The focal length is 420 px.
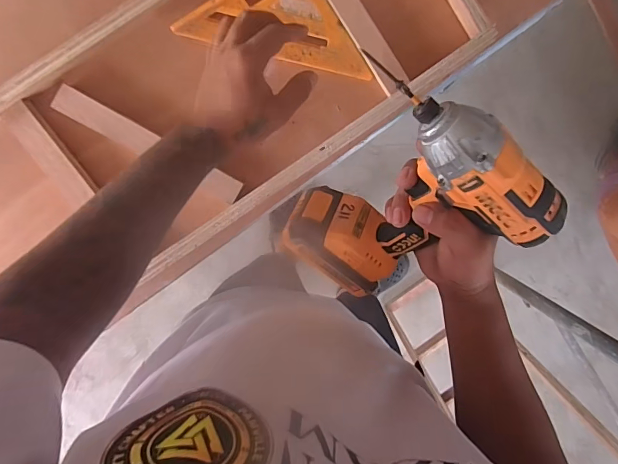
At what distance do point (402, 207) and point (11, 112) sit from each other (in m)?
0.489

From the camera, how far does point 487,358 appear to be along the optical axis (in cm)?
40.3

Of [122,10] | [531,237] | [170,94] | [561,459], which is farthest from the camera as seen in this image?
[170,94]

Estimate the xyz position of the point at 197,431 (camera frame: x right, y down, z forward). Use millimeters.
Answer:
(-56, 102, 239)

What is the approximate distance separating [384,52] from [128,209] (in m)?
0.360

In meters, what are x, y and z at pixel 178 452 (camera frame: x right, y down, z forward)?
(-0.062, 0.107, 0.227)

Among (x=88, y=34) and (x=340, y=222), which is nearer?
(x=340, y=222)

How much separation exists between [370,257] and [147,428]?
0.784 feet

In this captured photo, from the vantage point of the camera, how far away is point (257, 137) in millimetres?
427

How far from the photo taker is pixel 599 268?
154.8 centimetres

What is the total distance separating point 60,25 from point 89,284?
35.8cm

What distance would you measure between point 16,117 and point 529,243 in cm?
59.2

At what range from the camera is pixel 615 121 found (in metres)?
1.333

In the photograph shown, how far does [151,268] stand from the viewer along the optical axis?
562mm

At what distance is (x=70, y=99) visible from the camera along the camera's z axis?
1.752 ft

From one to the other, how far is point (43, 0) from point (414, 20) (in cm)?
45.4

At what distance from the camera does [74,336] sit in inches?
14.66

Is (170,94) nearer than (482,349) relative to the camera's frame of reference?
No

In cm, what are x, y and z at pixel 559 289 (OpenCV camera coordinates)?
(96.0, 21.4, 153.5)

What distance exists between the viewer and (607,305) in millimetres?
1558

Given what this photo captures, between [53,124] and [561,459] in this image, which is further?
[53,124]

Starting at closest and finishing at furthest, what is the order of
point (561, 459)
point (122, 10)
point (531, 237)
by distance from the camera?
point (531, 237)
point (561, 459)
point (122, 10)

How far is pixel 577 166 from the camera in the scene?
1.448 m
